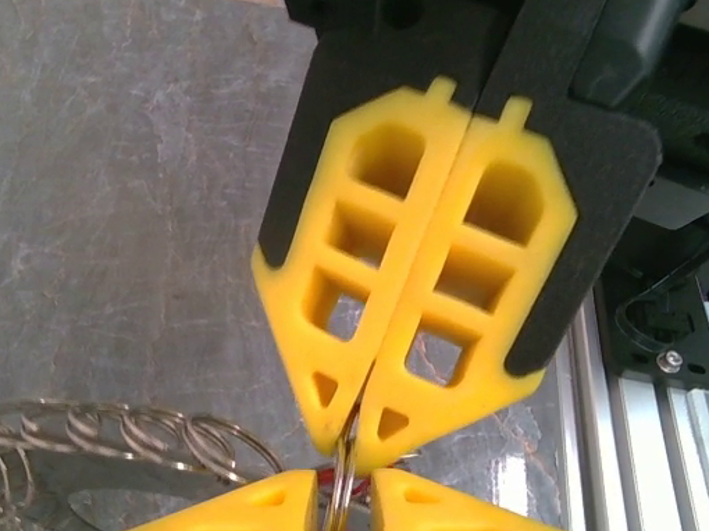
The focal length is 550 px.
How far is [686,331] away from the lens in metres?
0.347

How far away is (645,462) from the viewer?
0.984ft

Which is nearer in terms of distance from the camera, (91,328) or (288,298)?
(288,298)

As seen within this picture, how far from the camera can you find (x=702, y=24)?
89 mm

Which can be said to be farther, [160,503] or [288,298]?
[160,503]

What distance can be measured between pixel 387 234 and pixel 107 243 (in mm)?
301

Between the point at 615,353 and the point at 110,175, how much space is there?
0.353m

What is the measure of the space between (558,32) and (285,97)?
0.407m

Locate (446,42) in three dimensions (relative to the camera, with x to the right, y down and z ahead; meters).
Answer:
(0.014, -0.034, 0.084)

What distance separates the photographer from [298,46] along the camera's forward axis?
51.2cm

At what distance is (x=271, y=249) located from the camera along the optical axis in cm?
9.3

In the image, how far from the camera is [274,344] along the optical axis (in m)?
0.315

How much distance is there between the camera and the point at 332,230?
93 millimetres

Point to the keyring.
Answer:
(341, 496)

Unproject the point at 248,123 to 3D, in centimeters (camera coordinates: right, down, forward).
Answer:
(-8.4, -11.2, 43.5)

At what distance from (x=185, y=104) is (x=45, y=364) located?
0.786 ft

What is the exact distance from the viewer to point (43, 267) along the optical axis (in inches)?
12.89

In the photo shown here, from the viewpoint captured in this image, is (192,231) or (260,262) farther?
(192,231)
